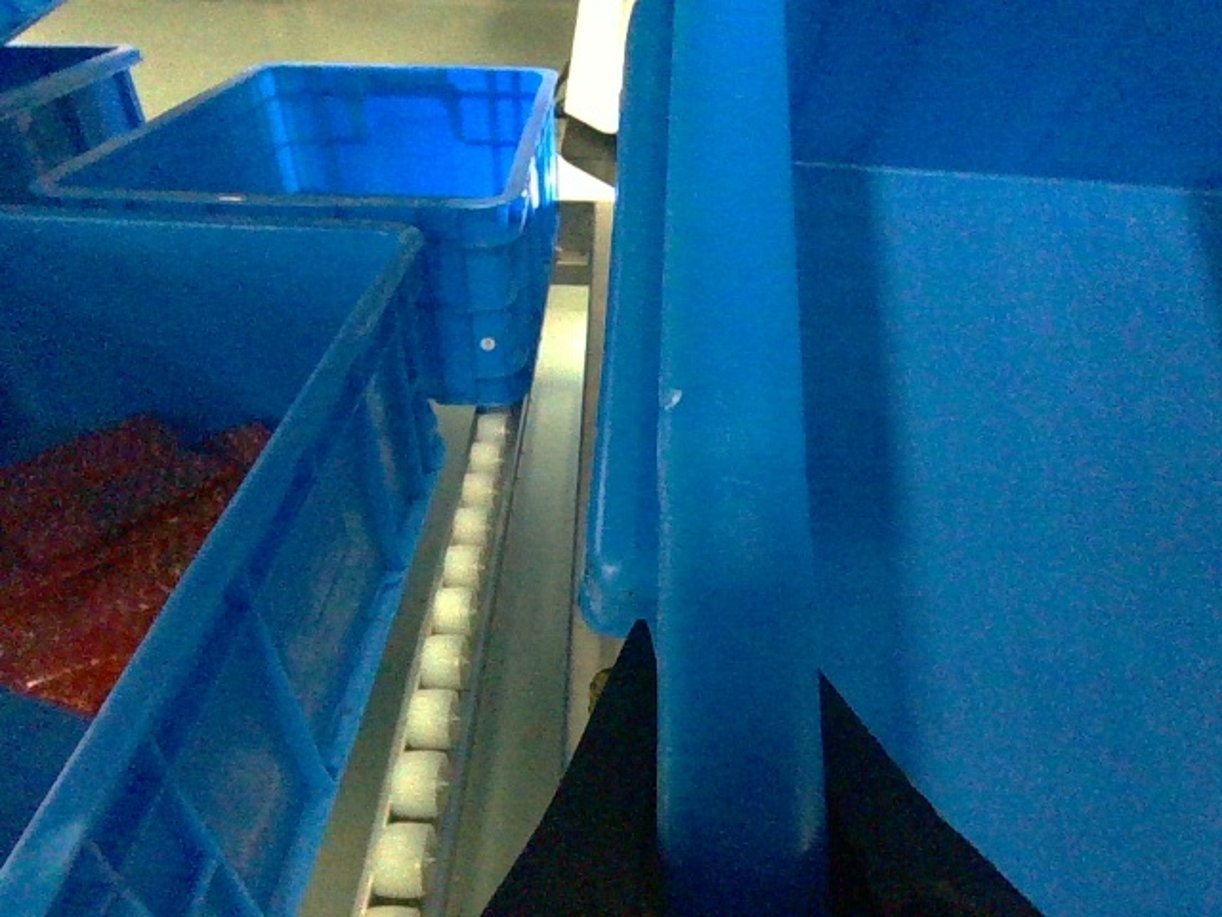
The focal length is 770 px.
Query: I want a half-size crop that excludes the white roll. Which half do I discard, right or left?
Result: Left
Query: Cropping away the half of the image without the white roll, which half would be kept, right or left?
Result: Left
